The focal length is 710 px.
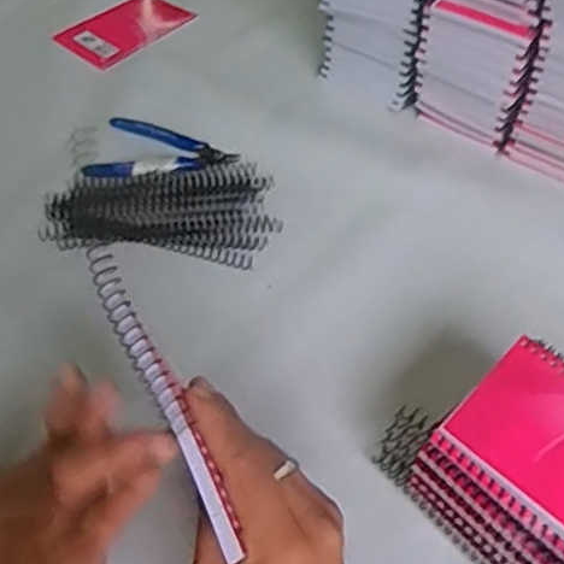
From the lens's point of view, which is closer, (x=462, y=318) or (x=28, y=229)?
(x=462, y=318)

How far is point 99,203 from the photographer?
0.577 meters

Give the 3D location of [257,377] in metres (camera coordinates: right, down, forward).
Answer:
(-0.015, 0.061, 0.478)

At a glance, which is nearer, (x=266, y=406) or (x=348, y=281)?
(x=266, y=406)

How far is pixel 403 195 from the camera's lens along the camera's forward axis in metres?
0.567

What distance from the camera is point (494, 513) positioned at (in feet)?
1.241

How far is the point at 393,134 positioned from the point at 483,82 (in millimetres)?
99

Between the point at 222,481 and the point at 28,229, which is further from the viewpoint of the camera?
the point at 28,229

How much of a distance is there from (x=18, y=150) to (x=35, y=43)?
0.160 meters

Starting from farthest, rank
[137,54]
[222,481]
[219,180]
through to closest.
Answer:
[137,54], [219,180], [222,481]

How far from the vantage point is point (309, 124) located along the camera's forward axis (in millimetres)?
634

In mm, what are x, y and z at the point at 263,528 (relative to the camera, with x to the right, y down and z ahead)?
(-6, 95, 294)

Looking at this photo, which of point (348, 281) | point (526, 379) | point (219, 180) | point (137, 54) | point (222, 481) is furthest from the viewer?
point (137, 54)

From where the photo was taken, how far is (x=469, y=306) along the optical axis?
19.79 inches

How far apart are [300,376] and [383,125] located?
26.6 cm

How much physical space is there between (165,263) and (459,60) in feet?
0.929

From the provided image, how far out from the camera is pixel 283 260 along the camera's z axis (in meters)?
0.541

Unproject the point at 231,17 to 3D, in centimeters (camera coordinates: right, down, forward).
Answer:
(-5.4, -28.3, 74.2)

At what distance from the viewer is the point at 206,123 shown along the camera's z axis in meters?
0.630

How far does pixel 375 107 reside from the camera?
2.124 ft

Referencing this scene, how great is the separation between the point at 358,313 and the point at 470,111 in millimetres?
221

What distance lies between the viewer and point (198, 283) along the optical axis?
20.90 inches

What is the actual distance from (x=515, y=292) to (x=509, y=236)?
52mm
